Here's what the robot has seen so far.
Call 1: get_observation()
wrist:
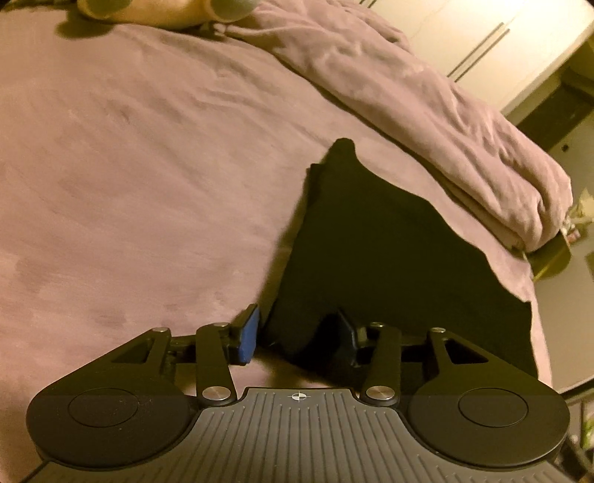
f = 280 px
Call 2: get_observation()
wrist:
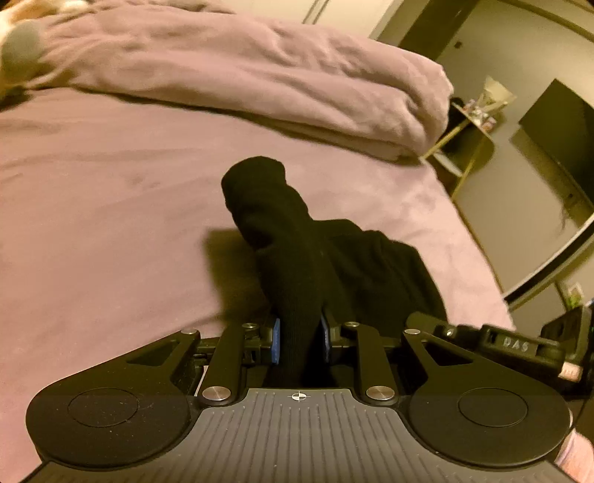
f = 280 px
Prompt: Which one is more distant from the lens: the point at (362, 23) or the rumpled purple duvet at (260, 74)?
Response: the point at (362, 23)

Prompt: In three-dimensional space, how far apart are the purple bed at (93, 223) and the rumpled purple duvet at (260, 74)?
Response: 39.7 centimeters

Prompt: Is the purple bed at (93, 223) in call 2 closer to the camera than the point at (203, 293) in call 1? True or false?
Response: false

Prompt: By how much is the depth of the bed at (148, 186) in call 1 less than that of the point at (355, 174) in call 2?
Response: 31.6 centimeters

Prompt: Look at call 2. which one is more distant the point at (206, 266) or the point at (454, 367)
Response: the point at (206, 266)

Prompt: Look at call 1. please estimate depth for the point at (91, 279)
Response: 11.8 centimeters

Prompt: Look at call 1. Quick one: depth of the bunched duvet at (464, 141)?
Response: 48.5 centimeters

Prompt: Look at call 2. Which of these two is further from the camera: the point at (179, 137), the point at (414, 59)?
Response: the point at (414, 59)

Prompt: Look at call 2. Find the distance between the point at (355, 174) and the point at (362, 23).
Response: 177.7 centimeters

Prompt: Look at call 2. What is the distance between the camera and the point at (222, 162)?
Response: 34.9 centimeters

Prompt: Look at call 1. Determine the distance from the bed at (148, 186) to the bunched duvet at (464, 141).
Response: 58.2 centimeters

